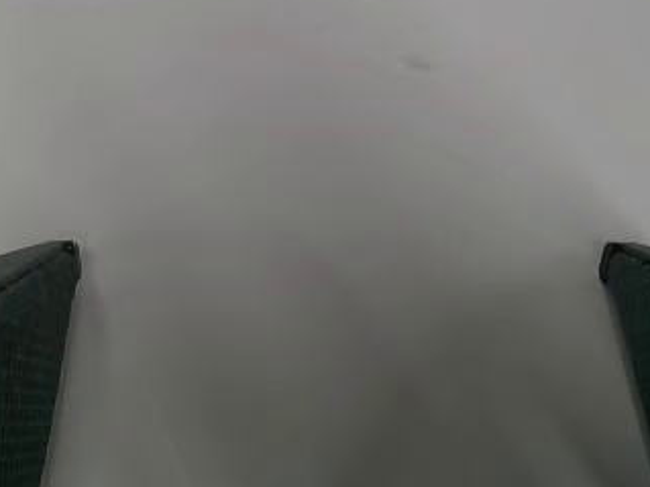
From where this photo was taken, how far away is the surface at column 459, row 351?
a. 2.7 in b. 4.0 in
b
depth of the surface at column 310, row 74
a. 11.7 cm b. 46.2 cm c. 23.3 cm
a
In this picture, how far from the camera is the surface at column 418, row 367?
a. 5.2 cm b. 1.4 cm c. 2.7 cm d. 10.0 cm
d
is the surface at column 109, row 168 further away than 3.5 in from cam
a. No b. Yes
b
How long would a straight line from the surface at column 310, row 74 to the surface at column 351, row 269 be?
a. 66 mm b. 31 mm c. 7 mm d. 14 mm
b
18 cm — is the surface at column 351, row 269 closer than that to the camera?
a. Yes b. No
a
